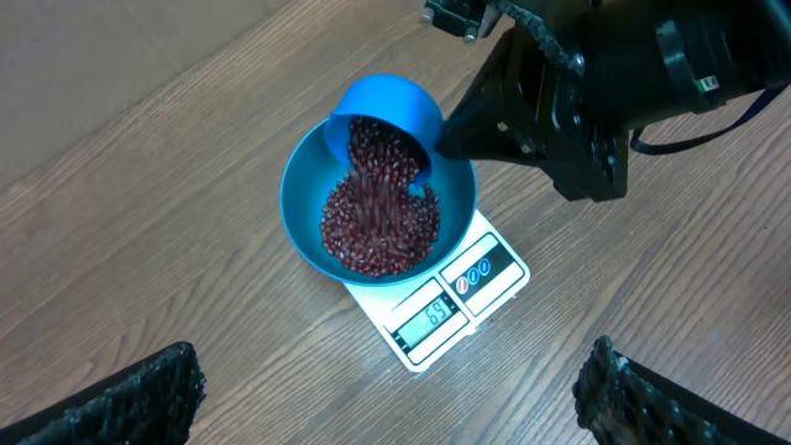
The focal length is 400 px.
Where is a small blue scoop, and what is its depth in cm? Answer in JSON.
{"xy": [386, 98], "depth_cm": 26.4}
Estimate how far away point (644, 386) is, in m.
0.074
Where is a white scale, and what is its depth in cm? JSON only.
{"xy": [427, 310], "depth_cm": 38.7}
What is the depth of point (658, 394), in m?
0.070
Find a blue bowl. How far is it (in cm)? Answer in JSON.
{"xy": [314, 173], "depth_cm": 38.1}
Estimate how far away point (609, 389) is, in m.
0.085
